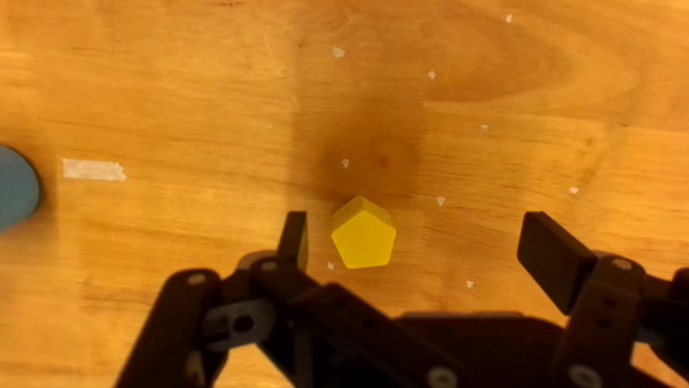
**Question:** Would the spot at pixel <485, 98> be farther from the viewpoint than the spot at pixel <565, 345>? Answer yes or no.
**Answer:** Yes

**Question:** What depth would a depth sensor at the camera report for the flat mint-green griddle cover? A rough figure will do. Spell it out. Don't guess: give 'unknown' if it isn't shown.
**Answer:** unknown

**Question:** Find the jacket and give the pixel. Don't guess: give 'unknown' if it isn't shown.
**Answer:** unknown

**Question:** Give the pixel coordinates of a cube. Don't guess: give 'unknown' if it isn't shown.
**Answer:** <366, 237>

